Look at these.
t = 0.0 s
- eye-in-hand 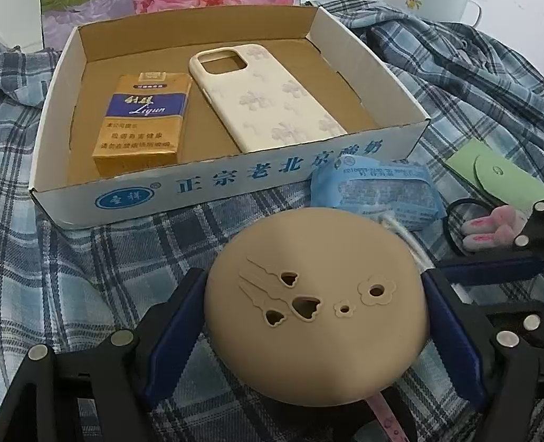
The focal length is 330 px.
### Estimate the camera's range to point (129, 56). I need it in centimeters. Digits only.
24.8

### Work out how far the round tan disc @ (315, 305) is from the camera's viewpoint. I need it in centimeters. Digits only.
10.6

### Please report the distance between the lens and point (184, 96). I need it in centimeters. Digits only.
20.3

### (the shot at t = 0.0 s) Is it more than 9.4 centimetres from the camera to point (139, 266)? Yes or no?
Yes

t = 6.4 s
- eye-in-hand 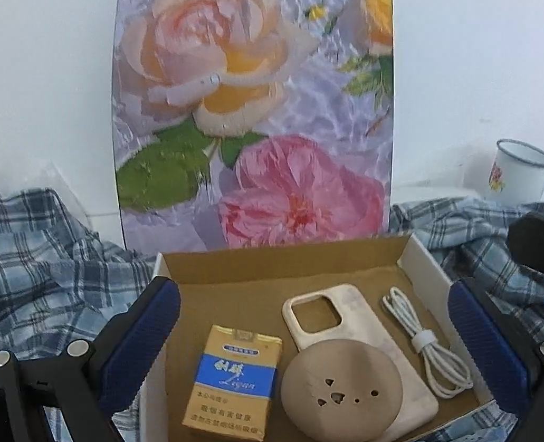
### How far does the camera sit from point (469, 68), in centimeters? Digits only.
39.5

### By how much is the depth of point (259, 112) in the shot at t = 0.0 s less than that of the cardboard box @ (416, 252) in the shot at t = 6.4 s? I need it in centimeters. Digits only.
7.8

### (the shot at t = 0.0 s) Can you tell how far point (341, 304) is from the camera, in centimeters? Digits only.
10.2

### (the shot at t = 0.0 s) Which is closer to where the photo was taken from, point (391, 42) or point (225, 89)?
point (225, 89)

